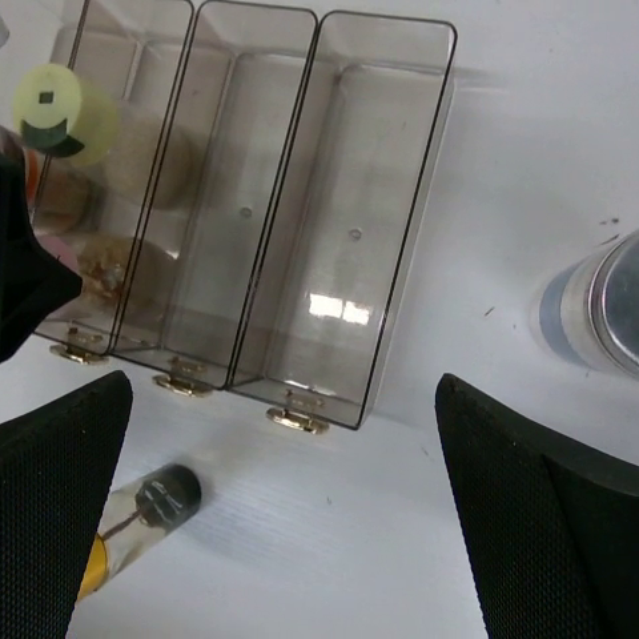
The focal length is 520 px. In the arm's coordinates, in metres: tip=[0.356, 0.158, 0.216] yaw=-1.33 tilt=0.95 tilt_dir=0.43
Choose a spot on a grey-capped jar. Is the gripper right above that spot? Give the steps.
Grey-capped jar: at (637, 306)
Going straight down, the gripper lands at: (376, 361)
Offset right in the picture ~ 0.107 m
Offset up in the picture ~ 0.023 m
Picture right, in the arm's axes = (cos(yaw), sin(yaw)) = (cos(-1.33), sin(-1.33)) = (0.238, -0.971)
Picture up, in the arm's axes = (-sin(yaw), cos(yaw)) = (0.971, 0.238)
Move = offset right * picture right + offset up * picture up = 0.107 * (0.238, -0.971) + 0.023 * (0.971, 0.238) = (0.048, -0.098) m
Target = tip + move = (0.356, 0.158) + (0.048, -0.098) = (0.404, 0.060) m
Distance to move = sqrt(0.048**2 + (-0.098)**2) = 0.109 m
Lined up (within 0.02 m)? 0.109 >= 0.02, so no
